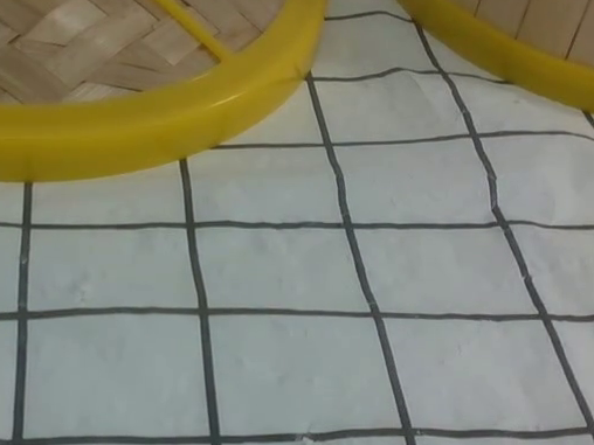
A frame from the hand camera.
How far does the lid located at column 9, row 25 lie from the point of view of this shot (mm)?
324
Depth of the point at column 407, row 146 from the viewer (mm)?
352
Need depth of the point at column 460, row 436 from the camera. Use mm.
265
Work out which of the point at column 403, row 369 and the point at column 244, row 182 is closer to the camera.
point at column 403, row 369
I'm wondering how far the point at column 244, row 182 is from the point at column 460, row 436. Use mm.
105
